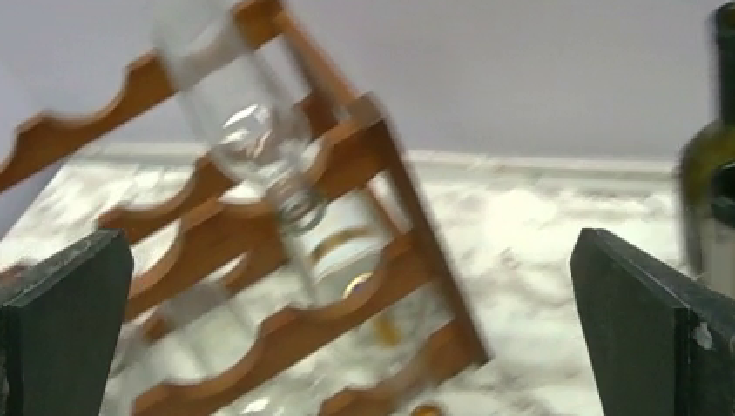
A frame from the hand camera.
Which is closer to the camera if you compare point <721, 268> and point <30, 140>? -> Point <721, 268>.
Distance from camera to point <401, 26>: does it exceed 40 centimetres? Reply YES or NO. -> YES.
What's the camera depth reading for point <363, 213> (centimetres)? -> 66.1 centimetres.
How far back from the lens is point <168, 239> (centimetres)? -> 84.2 centimetres.
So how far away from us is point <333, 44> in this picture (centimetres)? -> 72.1 centimetres.
